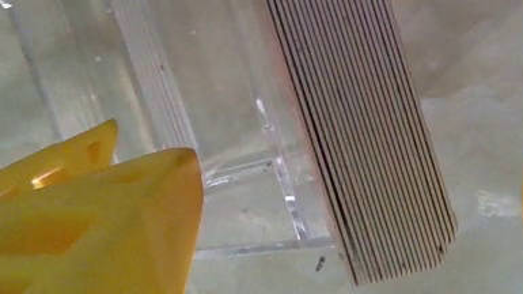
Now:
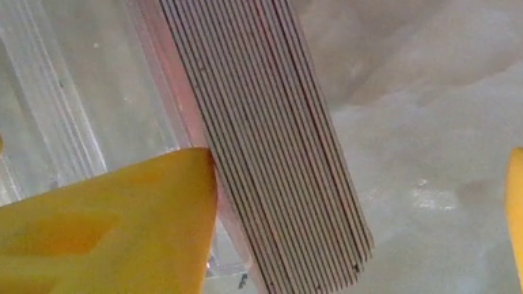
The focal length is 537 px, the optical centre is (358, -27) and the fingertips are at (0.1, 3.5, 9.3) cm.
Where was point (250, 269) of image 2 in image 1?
[337, 244]
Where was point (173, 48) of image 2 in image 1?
[273, 32]
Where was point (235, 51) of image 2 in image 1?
[332, 35]
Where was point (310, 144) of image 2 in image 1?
[399, 126]
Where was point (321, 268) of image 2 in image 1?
[406, 248]
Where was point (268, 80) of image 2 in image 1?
[361, 63]
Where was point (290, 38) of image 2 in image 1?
[382, 23]
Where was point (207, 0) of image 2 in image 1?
out of view
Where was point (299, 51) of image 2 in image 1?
[391, 35]
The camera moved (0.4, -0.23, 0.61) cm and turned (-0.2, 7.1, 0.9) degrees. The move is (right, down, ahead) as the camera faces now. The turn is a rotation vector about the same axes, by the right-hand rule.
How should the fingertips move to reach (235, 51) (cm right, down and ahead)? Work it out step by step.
Same point in image 1: (332, 35)
Lens distortion: small
Without the rotation = (332, 35) rotated by (0.2, -7.1, -0.9) degrees = (266, 35)
Parallax in x = 266 - 235 = 31 px
Pixels from centre = 266 - 358 = -92 px
Depth = (focal length * move right - pixels from centre * move ahead) / parallax = (537 * 0.4 - (-92) * 0.61) / 31 = (214.8 - (-56.12)) / 31 = 270.92 / 31 = 8.7 cm
Right of the camera = (x - centre x) * depth / focal length = (235 - 358) * 8.7 / 537 = -2.0 cm
Down from the camera = (y - centre y) * depth / focal length = (51 - (-27)) * 8.7 / 537 = 1.3 cm
From the fingertips = (right, down, depth) - fingertips = (-2.0, 1.3, 8.7) - (0.1, 3.5, 9.3) = (-2.1, -2.2, -0.6) cm
Between the fingers? no
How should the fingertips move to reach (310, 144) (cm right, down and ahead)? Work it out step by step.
Same point in image 1: (399, 126)
Lens distortion: small
Without the rotation = (399, 126) rotated by (0.2, -7.1, -0.9) degrees = (335, 124)
Parallax in x = 335 - 310 = 25 px
Pixels from centre = 335 - 358 = -23 px
Depth = (focal length * move right - pixels from centre * move ahead) / parallax = (537 * 0.4 - (-23) * 0.61) / 25 = (214.8 - (-14.03)) / 25 = 228.83 / 25 = 9.2 cm
Right of the camera = (x - centre x) * depth / focal length = (310 - 358) * 9.2 / 537 = -0.8 cm
Down from the camera = (y - centre y) * depth / focal length = (144 - (-27)) * 9.2 / 537 = 2.9 cm
From the fingertips = (right, down, depth) - fingertips = (-0.8, 2.9, 9.2) - (0.1, 3.5, 9.3) = (-0.9, -0.6, -0.1) cm
Between the fingers? yes
